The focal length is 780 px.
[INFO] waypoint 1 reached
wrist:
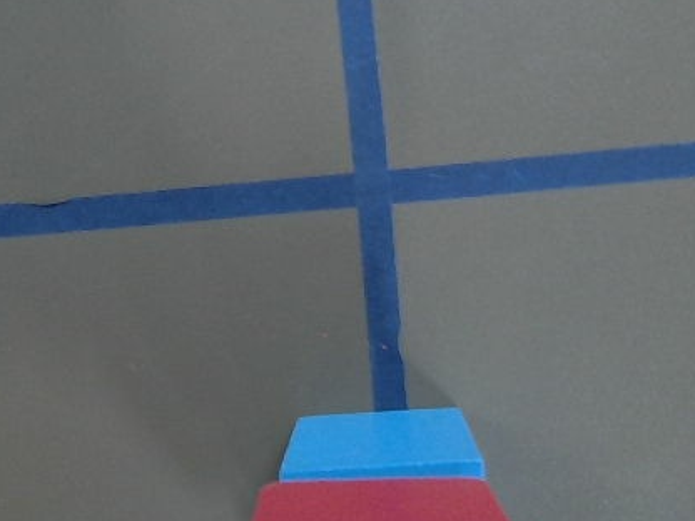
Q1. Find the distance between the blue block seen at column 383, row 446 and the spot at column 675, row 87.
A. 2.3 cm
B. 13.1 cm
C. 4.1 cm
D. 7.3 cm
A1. B

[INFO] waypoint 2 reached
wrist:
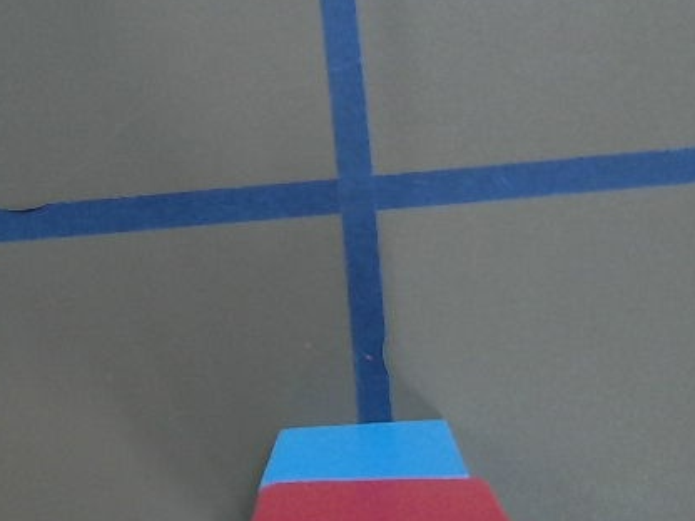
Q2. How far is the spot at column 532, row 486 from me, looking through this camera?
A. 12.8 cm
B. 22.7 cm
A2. B

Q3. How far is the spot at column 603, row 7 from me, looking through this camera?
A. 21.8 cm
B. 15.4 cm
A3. A

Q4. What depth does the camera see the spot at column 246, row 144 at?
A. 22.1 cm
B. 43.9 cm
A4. A

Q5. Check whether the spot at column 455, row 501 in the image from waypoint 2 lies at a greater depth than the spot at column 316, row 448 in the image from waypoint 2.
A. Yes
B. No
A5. B

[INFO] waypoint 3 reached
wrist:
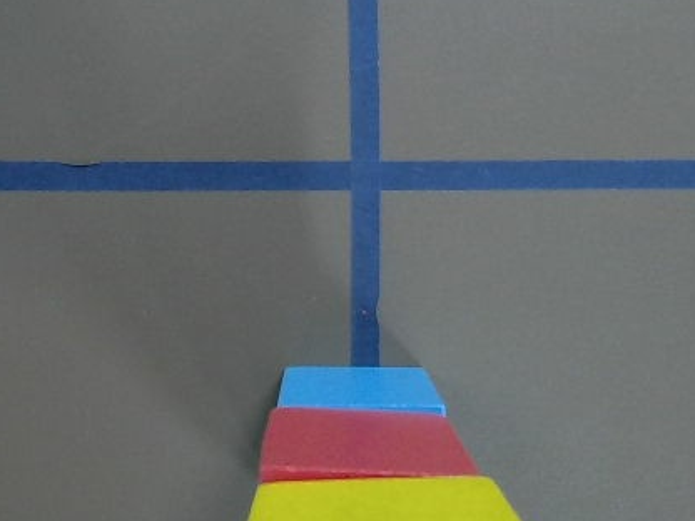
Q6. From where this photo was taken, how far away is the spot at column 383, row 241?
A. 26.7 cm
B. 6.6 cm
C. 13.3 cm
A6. A

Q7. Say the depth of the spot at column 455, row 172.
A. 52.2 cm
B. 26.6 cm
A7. B

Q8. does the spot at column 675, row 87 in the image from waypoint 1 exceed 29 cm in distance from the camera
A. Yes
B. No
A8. B

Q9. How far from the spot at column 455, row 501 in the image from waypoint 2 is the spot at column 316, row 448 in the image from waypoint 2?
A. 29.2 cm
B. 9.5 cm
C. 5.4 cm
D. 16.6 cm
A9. C

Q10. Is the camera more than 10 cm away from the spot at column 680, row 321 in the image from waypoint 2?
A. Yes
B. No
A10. A

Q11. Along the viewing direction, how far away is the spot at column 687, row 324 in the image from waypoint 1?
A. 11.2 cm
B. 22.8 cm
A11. B

